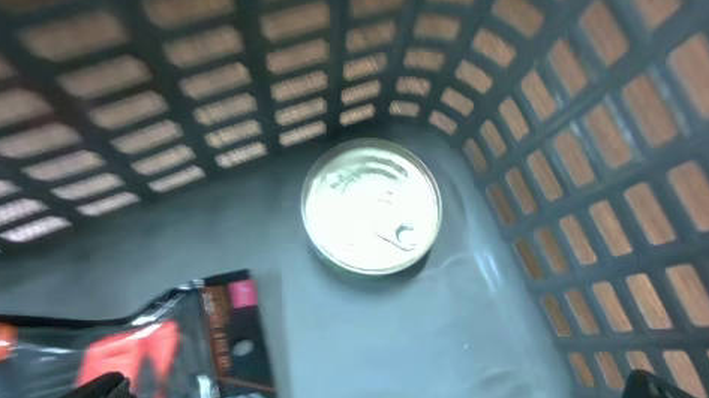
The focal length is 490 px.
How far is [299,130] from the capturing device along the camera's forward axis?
0.274 m

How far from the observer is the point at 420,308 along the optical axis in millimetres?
283

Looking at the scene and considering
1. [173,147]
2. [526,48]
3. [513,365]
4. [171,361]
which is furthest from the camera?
[513,365]

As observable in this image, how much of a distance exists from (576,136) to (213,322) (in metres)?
0.201

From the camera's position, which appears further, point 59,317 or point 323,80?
point 59,317

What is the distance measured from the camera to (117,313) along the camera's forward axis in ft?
0.875

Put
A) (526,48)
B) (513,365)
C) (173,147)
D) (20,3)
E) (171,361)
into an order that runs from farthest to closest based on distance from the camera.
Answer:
1. (513,365)
2. (171,361)
3. (173,147)
4. (526,48)
5. (20,3)

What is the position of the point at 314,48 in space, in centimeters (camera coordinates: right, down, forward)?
(-1.7, -6.5, 21.5)

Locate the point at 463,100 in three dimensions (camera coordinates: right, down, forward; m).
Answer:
(0.060, -0.053, 0.266)

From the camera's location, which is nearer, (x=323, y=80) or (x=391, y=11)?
(x=391, y=11)

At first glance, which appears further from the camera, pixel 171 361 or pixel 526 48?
pixel 171 361

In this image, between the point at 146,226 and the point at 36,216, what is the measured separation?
0.055 meters

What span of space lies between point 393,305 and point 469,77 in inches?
5.29

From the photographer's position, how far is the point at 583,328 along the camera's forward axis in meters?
0.243

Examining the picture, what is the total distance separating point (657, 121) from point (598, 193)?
4.5cm

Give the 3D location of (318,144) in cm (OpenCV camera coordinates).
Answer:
(-2.1, -3.3, 29.9)

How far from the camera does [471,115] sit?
26.9 cm

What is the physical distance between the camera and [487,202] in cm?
28.9

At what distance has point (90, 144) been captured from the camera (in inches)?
7.98

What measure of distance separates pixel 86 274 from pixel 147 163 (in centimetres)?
8.2

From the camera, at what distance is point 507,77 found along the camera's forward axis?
23.1cm

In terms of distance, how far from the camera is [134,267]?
0.273m

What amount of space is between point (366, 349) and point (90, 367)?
0.142 metres
